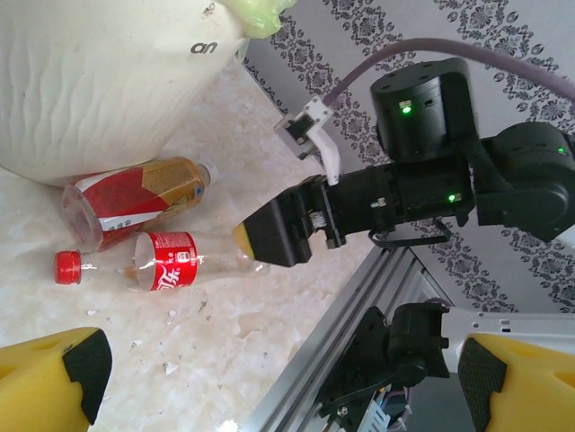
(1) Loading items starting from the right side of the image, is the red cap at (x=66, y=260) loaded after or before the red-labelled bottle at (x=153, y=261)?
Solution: after
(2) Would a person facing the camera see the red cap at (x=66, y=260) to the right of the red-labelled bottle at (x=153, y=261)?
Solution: yes
